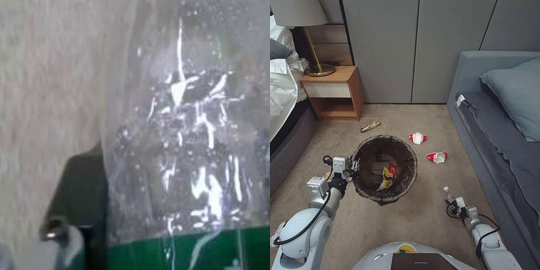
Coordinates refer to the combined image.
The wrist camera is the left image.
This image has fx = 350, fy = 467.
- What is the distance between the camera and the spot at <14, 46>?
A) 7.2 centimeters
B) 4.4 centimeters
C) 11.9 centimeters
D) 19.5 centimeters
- D
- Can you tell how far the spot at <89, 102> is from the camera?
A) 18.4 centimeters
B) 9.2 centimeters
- A
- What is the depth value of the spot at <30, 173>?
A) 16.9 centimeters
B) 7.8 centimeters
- A
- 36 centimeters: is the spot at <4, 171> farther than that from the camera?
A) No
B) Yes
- A
